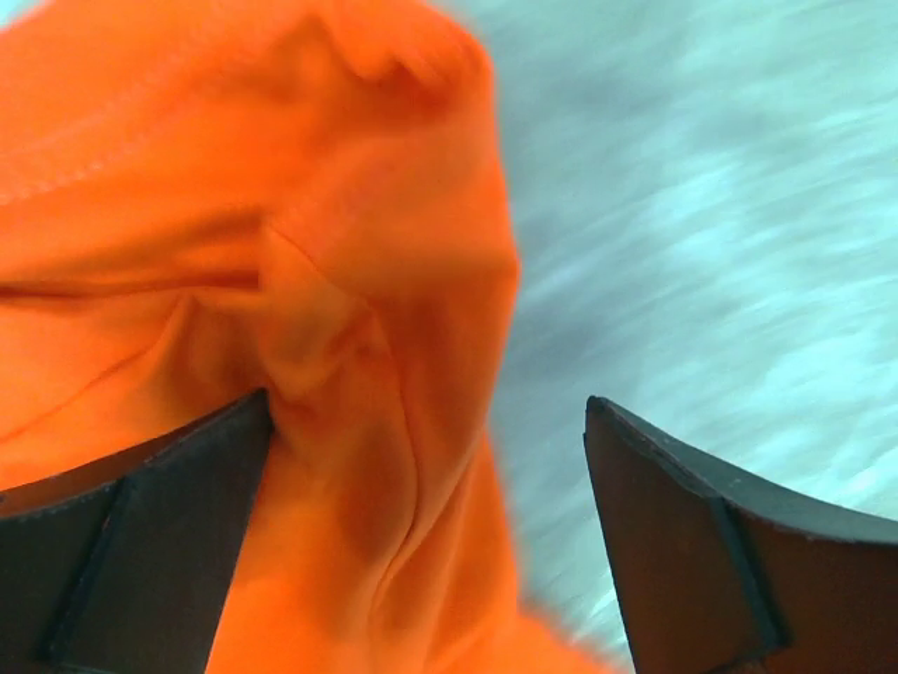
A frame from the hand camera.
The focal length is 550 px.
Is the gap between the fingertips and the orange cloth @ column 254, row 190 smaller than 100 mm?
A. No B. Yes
B
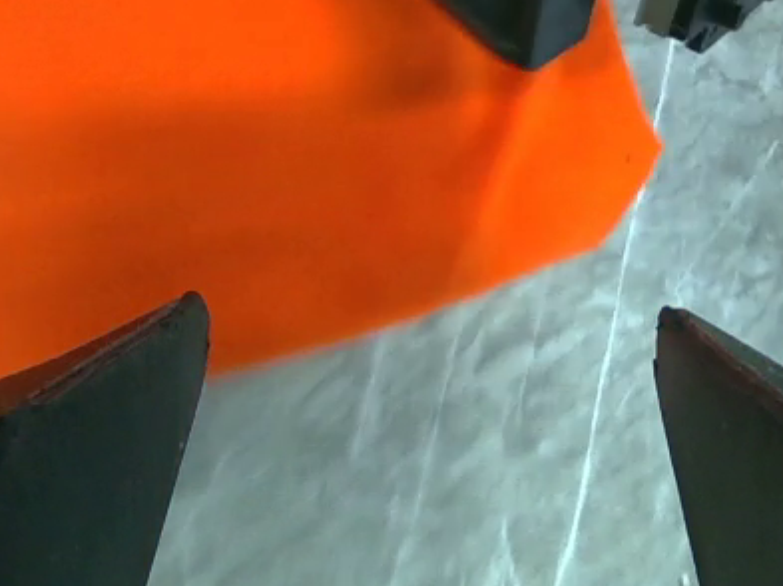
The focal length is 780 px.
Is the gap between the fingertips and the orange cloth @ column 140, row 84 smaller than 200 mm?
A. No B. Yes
B
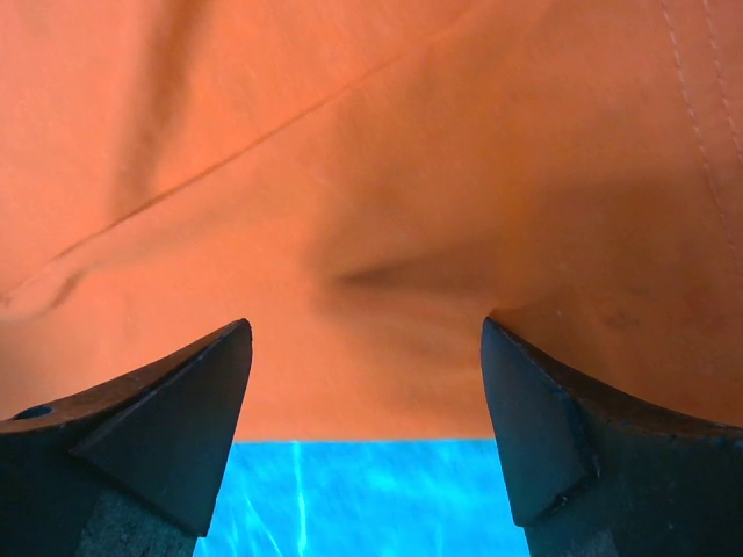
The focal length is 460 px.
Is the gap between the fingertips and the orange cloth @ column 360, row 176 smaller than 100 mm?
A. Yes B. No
A
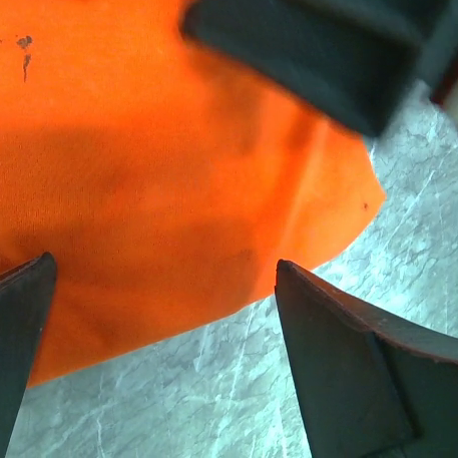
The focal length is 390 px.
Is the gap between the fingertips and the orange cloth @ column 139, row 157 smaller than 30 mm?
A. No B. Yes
A
